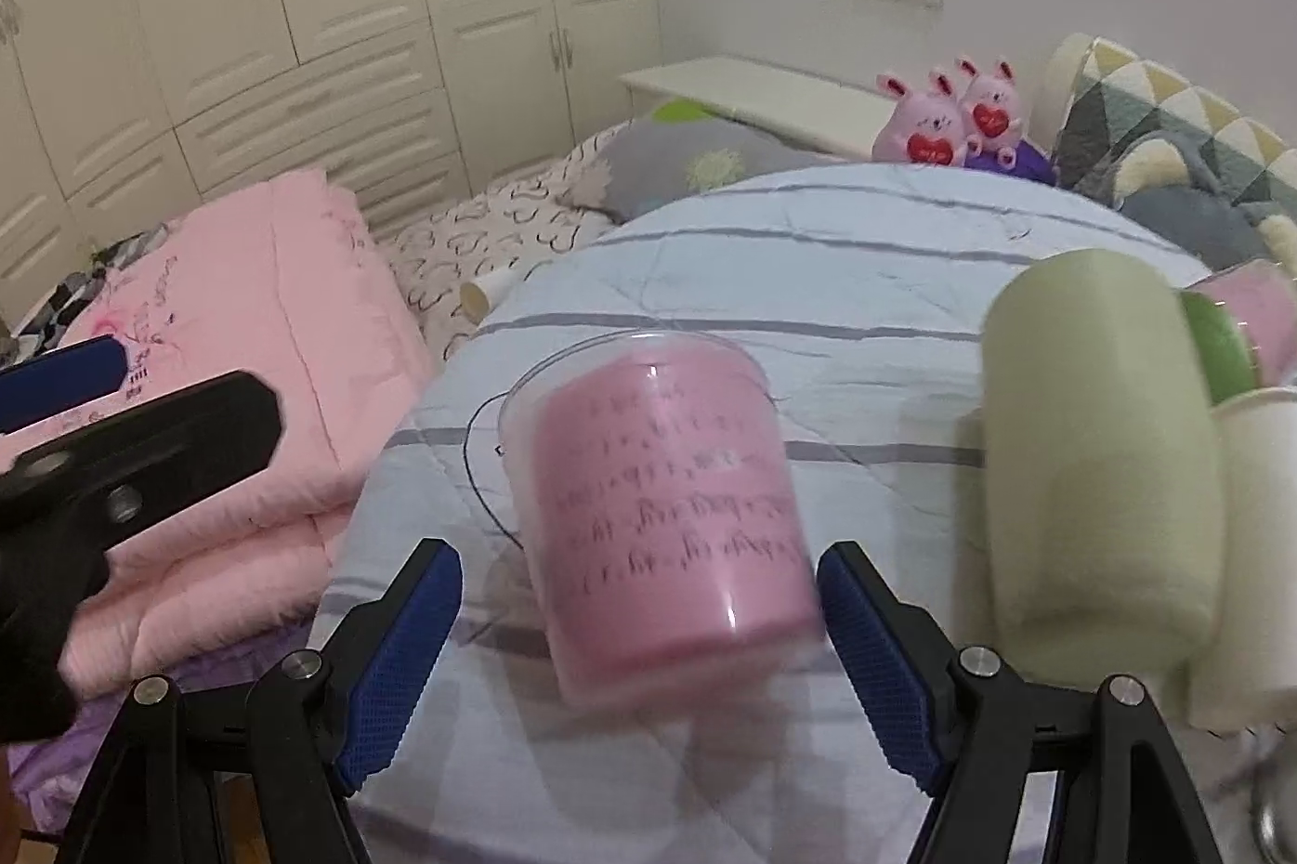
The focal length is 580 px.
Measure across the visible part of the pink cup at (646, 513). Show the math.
Actual size ≈ 5.9 cm
Opposite edges: (521, 545), (791, 478)
Size in the image = √((791 - 521)² + (545 - 478)²) = 278 px
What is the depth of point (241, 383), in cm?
8.3
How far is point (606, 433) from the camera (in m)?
0.113
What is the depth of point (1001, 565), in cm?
11.8
